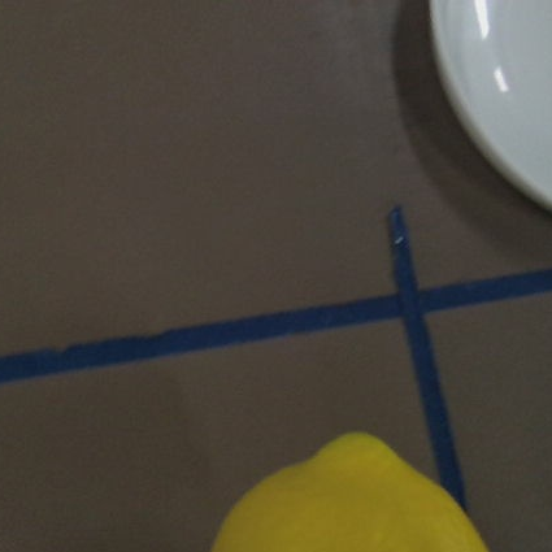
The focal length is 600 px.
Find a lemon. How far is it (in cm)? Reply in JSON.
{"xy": [344, 538], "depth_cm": 13.1}
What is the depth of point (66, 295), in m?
0.229
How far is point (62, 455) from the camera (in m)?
0.224
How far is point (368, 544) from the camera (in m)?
0.130
